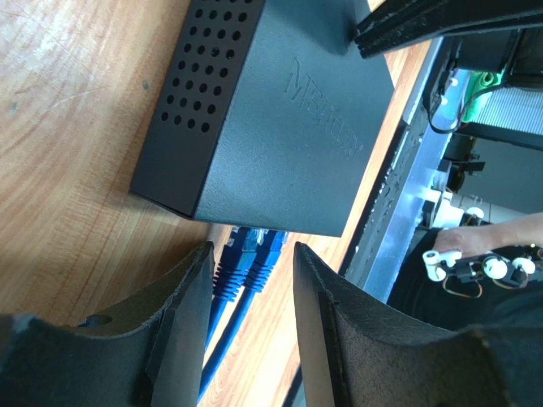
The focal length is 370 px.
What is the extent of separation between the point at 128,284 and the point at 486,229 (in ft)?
3.521

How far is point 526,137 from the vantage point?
137.28 inches

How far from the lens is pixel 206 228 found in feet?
0.481

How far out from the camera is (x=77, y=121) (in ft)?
0.280

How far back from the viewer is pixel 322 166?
0.166 m

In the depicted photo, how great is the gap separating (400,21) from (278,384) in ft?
0.964

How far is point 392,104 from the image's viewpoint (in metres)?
0.348

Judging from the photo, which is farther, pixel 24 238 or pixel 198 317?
pixel 198 317

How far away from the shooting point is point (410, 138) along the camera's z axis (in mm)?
461

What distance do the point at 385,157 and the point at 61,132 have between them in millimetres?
377

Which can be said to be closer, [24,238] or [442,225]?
[24,238]

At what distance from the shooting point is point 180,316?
81 mm

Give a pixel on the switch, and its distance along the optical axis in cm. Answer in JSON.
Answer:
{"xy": [270, 127], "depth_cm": 11.6}

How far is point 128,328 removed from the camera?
0.067 metres

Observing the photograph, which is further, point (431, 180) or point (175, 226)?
point (431, 180)

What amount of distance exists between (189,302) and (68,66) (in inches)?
2.45

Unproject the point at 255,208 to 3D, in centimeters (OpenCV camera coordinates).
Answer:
(-0.5, 0.2, 12.4)

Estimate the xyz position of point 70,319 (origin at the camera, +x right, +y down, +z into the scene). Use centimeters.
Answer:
(-5.8, 3.3, 10.1)
